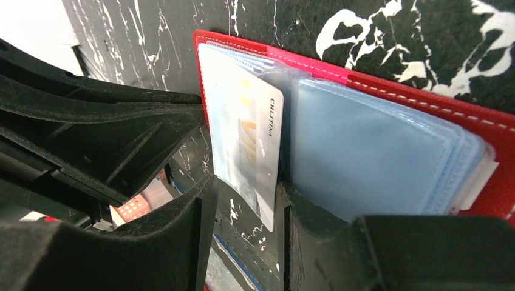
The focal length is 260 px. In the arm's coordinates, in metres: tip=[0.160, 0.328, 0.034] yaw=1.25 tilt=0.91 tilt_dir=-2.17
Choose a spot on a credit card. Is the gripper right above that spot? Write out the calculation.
Credit card: at (243, 100)
Spot straight below the gripper: (250, 175)
Error right in the image ≈ -0.006 m
Error up in the image ≈ 0.046 m
Image right, in the arm's axes = (cos(yaw), sin(yaw)) = (cos(1.25), sin(1.25)) = (0.315, 0.949)
Image up, in the arm's axes = (-sin(yaw), cos(yaw)) = (-0.949, 0.315)
Move = error right × image right + error up × image up = -0.006 × (0.315, 0.949) + 0.046 × (-0.949, 0.315) = (-0.046, 0.009) m
Goal = tip + move = (0.160, 0.328) + (-0.046, 0.009) = (0.114, 0.337) m
Distance to move = √((-0.046)² + 0.009²) = 0.047 m
Lined up (within 0.02 m)? 0.047 ≥ 0.02, so no
